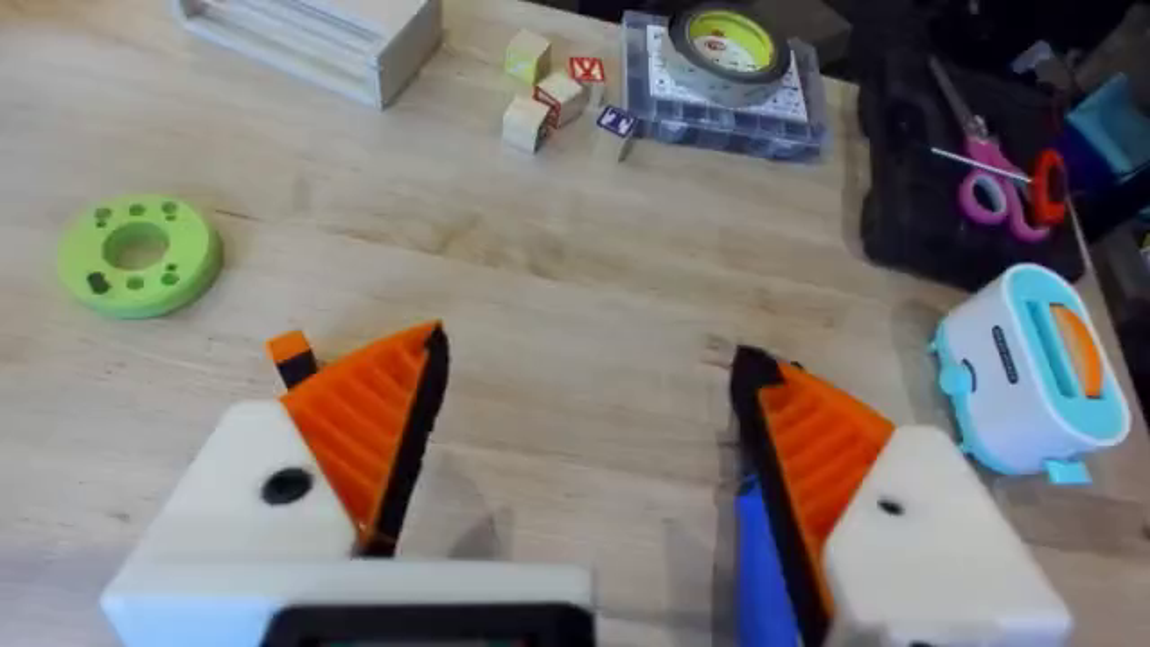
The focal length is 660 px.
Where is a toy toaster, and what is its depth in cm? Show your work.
Position in the image: (1028, 383)
Opposite edges: (985, 286), (1069, 482)
Span in the image = sqrt((1069 - 985)**2 + (482 - 286)**2) = 213 px
Physical span ~ 14.1 cm
Depth = focal length * physical span / span in the image = 660 * 14.1 / 213 = 43.7 cm
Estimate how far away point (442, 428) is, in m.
0.42
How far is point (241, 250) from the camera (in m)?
0.46
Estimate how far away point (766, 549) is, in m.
0.38
